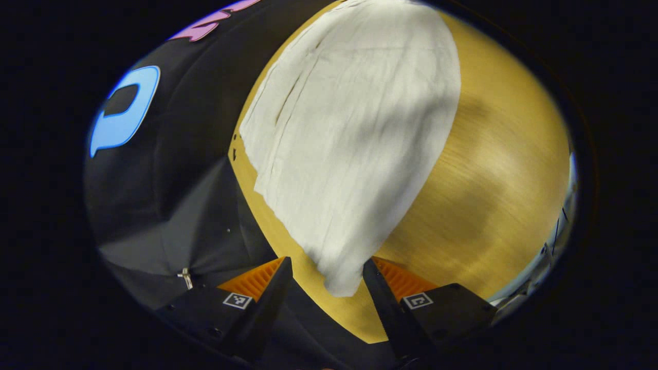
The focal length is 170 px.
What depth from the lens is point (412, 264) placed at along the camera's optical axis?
0.363ft

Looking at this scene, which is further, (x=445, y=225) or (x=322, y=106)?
(x=322, y=106)

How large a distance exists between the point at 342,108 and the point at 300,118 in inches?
2.97

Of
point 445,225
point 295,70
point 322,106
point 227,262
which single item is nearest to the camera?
point 445,225

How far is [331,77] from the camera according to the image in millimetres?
169

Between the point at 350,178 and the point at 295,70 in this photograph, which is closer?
the point at 350,178

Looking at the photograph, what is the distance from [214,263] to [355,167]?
65.4cm

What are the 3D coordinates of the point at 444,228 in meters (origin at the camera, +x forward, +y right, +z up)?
(0.097, 0.086, -0.034)

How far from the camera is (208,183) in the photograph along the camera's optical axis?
509 mm

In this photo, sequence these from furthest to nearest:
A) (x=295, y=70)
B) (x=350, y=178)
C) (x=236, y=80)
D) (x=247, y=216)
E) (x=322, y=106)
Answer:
(x=247, y=216) → (x=236, y=80) → (x=295, y=70) → (x=322, y=106) → (x=350, y=178)

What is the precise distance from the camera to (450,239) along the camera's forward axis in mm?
93

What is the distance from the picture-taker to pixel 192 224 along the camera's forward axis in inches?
17.34

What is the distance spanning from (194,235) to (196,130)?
423 millimetres

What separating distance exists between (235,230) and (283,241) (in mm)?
460

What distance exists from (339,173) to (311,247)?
0.350ft

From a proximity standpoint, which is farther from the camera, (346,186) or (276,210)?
(276,210)

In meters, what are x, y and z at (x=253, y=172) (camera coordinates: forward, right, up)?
(0.333, -0.164, 0.038)

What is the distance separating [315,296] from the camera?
0.183 meters

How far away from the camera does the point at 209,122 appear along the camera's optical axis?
0.402 m

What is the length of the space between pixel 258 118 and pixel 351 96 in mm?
264

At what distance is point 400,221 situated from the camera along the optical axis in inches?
4.84

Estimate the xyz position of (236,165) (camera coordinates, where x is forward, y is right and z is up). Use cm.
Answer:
(44.1, -28.0, 8.0)

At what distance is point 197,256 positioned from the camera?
1.368 ft
